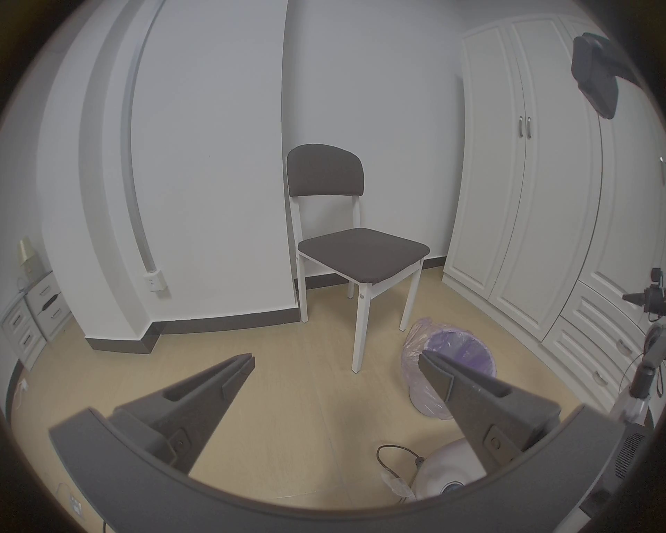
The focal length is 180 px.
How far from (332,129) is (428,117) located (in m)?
0.687

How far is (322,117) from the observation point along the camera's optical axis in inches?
29.80

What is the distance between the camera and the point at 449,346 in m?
0.498

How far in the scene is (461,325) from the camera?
822mm

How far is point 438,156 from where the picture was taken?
1012mm

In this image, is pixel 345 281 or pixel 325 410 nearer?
pixel 325 410

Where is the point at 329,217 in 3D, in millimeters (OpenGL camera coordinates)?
(-14, 285, -1004)

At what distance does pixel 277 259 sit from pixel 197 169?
0.468 meters

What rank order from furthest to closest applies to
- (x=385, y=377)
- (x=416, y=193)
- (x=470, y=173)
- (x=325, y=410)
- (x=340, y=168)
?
(x=416, y=193) → (x=470, y=173) → (x=340, y=168) → (x=385, y=377) → (x=325, y=410)

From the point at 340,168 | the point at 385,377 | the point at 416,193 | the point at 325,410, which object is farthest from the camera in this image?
the point at 416,193

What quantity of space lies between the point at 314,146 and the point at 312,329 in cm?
79.9

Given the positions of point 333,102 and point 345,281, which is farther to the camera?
point 345,281

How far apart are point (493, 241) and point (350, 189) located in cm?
83.9

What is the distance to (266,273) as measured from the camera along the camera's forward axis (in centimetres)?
74.1

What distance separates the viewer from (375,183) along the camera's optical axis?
993 millimetres

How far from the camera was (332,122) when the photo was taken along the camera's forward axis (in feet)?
2.563

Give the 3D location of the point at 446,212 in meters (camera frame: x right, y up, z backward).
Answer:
(0.895, 0.432, -1.229)

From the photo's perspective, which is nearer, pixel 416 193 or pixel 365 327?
pixel 365 327

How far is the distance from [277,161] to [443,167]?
1.151 metres

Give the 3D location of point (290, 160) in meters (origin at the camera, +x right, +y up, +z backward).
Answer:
(-0.148, 0.374, -0.567)

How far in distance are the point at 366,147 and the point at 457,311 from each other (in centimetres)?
108.4

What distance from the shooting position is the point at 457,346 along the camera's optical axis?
19.24 inches

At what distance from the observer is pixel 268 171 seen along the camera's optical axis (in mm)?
583
